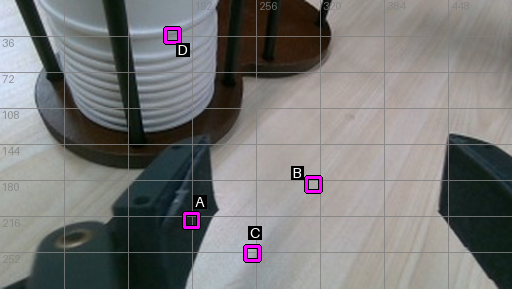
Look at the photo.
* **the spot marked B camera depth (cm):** 19
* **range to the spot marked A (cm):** 8
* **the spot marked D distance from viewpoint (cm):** 15
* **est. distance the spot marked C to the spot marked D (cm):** 10
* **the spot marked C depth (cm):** 16
